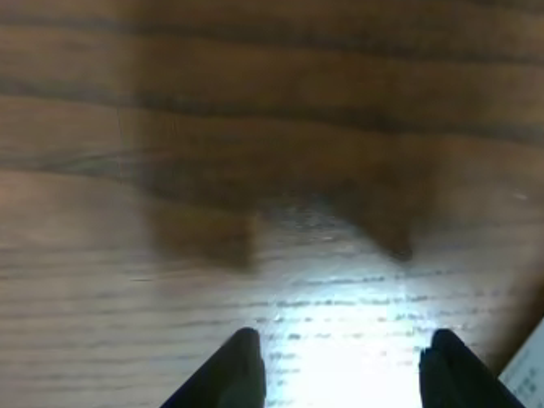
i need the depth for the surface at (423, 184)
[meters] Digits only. 0.107
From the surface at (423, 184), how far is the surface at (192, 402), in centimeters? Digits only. 6.3
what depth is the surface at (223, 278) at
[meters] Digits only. 0.117
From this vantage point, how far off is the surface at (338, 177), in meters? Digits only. 0.109
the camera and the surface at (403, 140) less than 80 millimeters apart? No.
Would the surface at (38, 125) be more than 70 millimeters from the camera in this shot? Yes.
